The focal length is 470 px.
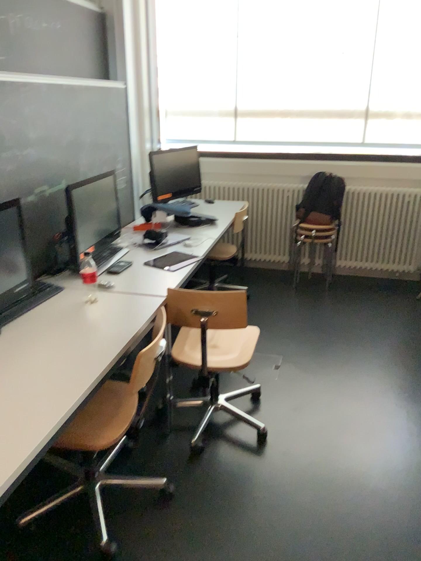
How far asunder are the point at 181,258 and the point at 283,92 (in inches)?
95.6

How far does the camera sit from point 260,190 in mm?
4355

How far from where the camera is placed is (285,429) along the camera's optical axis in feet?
7.65

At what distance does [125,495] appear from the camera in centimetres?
191

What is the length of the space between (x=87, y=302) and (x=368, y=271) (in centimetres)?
311

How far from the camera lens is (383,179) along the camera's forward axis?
4.05 meters

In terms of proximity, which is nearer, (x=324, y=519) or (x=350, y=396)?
(x=324, y=519)

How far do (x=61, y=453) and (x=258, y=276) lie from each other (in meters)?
2.71

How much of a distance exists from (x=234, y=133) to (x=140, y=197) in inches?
56.8

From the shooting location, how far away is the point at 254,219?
4.43m

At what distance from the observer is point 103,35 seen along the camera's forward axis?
9.89ft

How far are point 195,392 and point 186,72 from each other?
3.15 meters

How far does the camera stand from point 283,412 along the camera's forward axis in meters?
2.46

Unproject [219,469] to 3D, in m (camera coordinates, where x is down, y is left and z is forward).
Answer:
(0.87, -0.04, 2.08)

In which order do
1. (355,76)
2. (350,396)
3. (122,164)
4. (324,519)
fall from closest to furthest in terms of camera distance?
1. (324,519)
2. (350,396)
3. (122,164)
4. (355,76)

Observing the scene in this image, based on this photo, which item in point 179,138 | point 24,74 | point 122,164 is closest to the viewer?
point 24,74

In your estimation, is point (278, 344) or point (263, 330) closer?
point (278, 344)

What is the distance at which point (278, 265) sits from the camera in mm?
4484

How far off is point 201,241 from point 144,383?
0.94 m

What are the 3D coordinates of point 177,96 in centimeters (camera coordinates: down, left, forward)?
(-170, 31, 445)

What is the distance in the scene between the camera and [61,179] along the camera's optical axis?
2451mm

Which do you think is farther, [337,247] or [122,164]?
[337,247]

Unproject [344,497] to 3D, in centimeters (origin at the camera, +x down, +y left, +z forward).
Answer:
(93, -56, 194)
